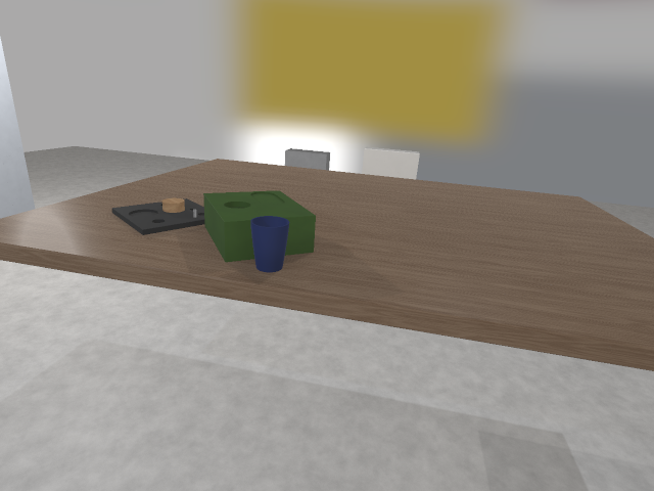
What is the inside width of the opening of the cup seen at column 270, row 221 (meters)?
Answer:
0.05 meters.
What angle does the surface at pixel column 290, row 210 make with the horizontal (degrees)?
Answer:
0 deg.
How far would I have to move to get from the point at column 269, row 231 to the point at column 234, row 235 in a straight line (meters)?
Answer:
0.07 meters.
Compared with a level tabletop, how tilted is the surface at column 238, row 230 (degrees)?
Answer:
90 deg.
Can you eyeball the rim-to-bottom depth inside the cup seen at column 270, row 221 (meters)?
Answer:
0.07 meters.
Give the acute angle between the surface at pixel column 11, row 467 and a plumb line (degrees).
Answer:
90 deg.
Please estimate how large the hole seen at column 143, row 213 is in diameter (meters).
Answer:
0.05 meters.
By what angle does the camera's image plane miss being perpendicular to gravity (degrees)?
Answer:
69 deg.
